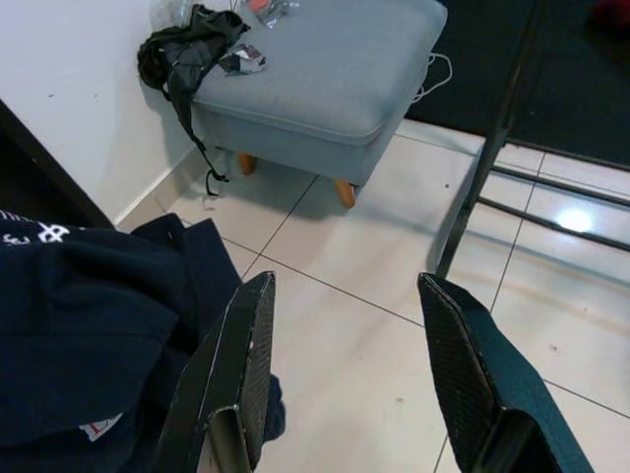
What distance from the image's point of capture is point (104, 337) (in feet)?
0.606

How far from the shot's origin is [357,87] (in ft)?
2.501

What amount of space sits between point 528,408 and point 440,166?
1080 mm

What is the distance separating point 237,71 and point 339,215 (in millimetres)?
416

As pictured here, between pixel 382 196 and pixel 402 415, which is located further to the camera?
pixel 382 196

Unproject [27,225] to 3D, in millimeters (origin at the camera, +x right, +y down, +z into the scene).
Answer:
(-161, -3, 221)

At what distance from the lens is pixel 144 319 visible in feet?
0.656

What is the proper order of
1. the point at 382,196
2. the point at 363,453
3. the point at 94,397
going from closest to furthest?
the point at 94,397
the point at 363,453
the point at 382,196

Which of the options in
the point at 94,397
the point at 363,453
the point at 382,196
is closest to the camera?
the point at 94,397

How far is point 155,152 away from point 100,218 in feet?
0.691

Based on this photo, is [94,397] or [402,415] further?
[402,415]

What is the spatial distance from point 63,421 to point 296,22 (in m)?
0.948

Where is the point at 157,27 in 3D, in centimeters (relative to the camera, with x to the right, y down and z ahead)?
(-35.6, -46.1, 90.2)

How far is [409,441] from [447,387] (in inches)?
28.48

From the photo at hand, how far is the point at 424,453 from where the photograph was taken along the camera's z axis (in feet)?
2.278

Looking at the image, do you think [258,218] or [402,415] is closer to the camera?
[402,415]

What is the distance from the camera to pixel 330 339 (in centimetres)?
83.6

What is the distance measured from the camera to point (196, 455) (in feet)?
0.207

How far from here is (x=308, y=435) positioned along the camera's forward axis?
73.5cm

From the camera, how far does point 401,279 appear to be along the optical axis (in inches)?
35.29

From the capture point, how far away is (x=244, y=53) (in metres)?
0.854

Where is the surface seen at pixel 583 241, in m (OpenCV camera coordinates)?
(0.610, 0.027, 0.895)

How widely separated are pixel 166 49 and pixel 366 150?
48.0cm
